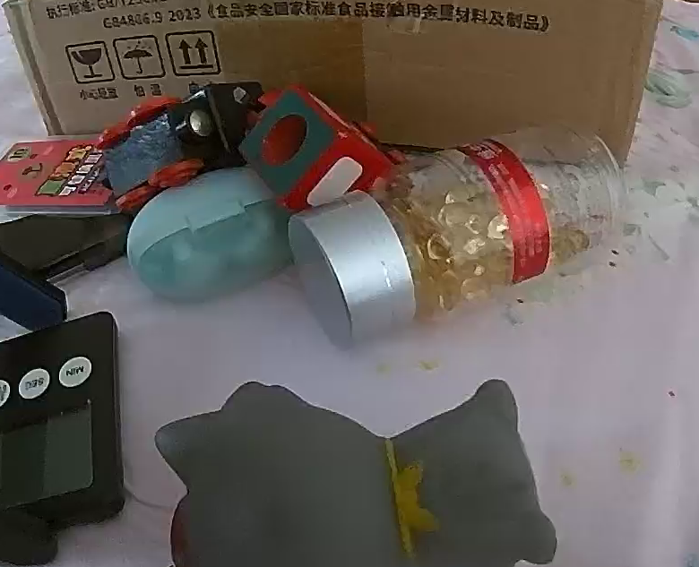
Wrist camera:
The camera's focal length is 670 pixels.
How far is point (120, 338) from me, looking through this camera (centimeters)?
Maybe 20.2cm.

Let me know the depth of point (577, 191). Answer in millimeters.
Estimated at 178mm.

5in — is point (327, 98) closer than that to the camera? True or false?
false

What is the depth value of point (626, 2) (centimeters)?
The depth is 18.7cm.

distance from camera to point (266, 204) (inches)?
8.2in.

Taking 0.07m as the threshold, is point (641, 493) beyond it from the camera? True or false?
true

